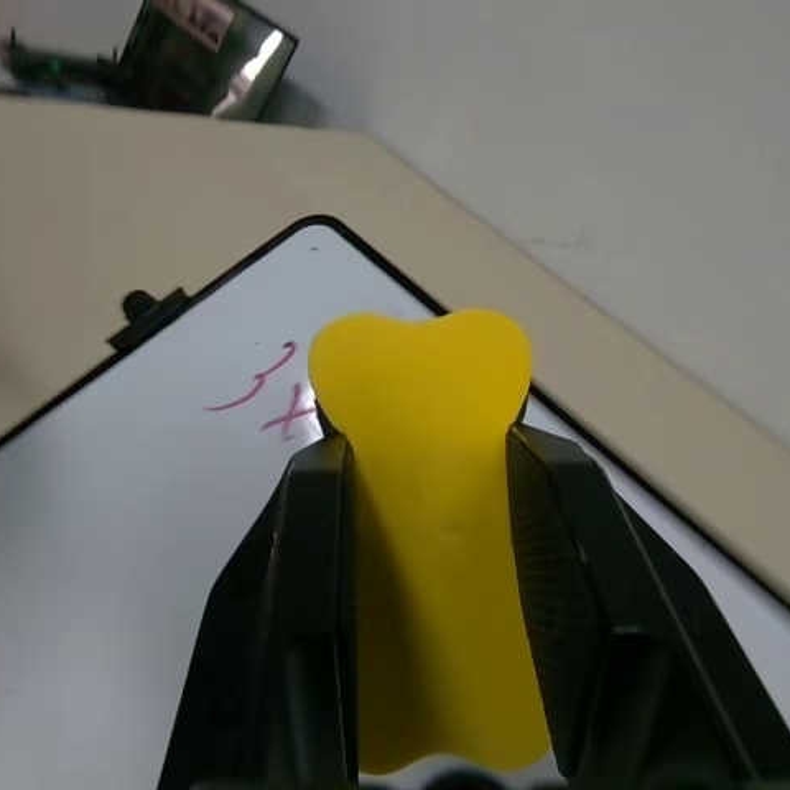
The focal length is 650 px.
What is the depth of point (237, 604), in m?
0.07
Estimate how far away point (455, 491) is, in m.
0.10
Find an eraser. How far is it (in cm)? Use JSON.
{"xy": [423, 496], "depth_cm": 9.8}
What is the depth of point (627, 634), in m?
0.06
